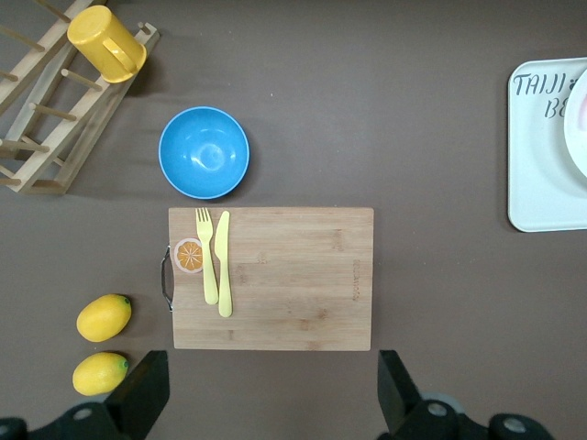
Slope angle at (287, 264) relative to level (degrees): 1
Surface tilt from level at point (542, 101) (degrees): 1
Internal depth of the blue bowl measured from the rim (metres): 0.037
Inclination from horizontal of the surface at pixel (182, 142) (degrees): 39
